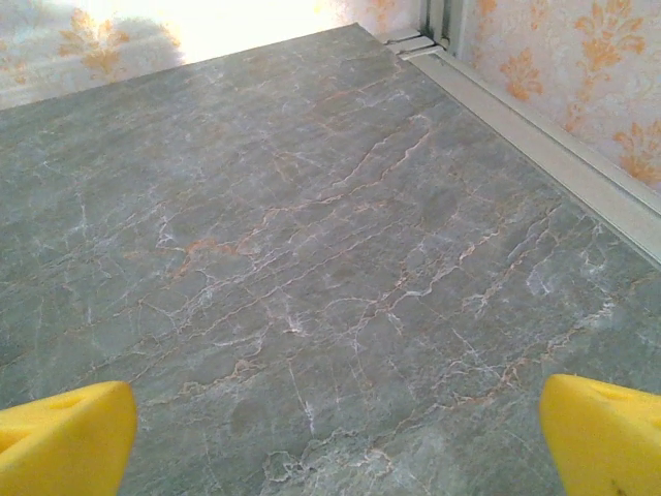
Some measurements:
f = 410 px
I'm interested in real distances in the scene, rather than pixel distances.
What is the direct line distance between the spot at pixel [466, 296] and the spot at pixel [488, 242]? The estimated distance from the spot at pixel [488, 242] to the spot at pixel [466, 296] is 0.038 meters.
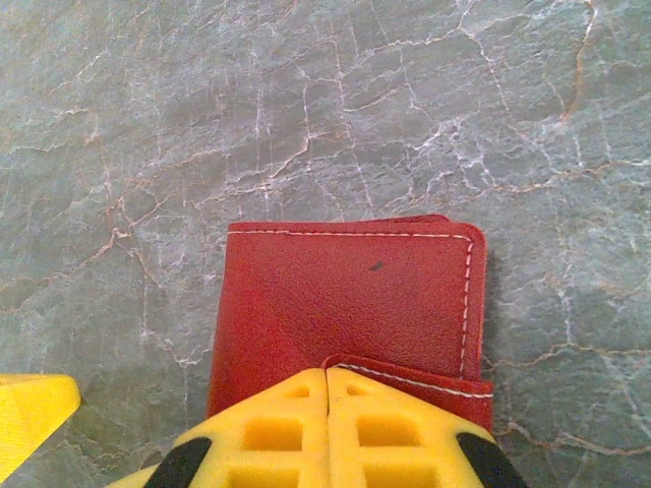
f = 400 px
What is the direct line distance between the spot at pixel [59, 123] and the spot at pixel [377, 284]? The estimated distance from the spot at pixel [377, 284] to the spot at pixel [59, 123] is 0.194 meters.
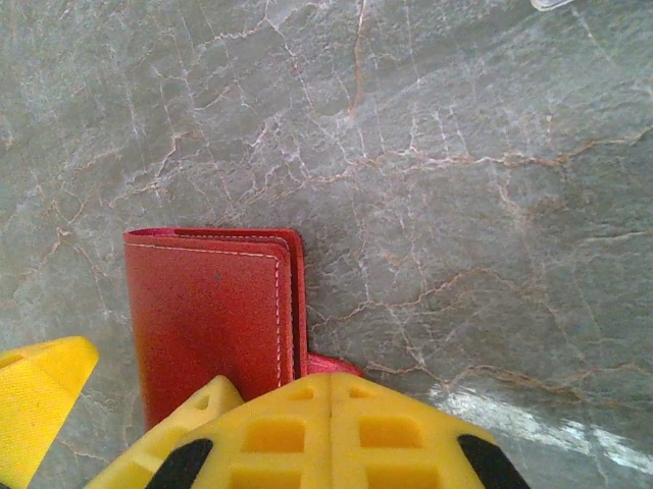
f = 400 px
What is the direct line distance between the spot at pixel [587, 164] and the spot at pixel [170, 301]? The estimated distance from the spot at pixel [170, 301] to the spot at pixel [587, 164] is 0.126 meters.
